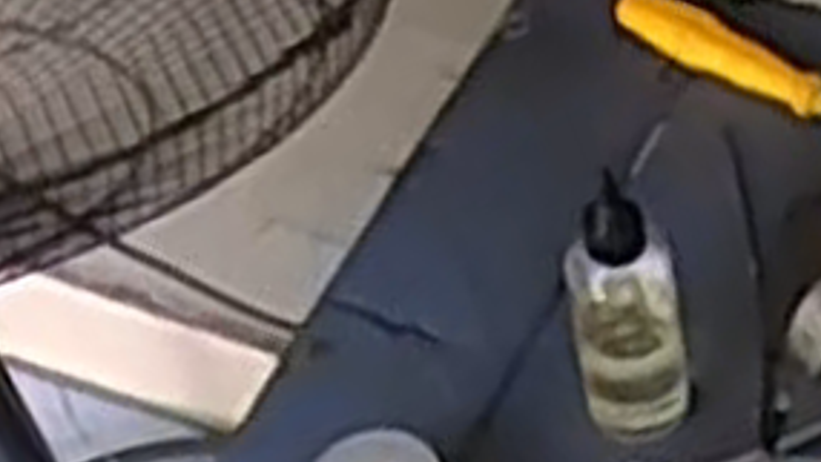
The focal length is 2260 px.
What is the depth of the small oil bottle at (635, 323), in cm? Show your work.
Edge pixels: (602, 171), (647, 440)
Physical size ≈ 10.1 cm
Size in the image = √((647 − 602)² + (440 − 171)²) = 273 px
Distance = focal length × physical size ÷ size in the image = 2260 × 10.1 ÷ 273 = 83.6 cm
